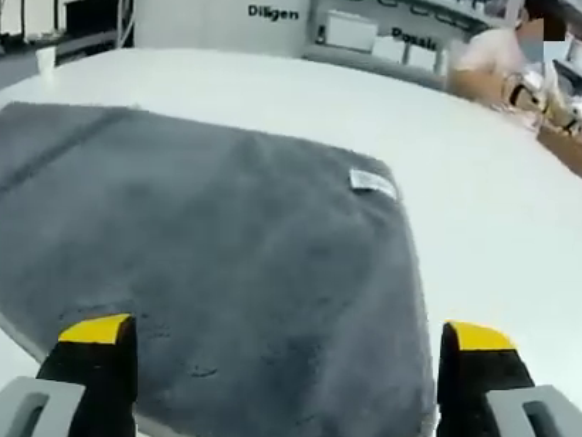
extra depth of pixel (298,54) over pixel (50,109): 200.1 cm
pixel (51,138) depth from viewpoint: 30.2 cm
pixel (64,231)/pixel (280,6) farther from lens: pixel (280,6)
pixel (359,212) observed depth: 27.2 cm
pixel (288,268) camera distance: 20.8 cm
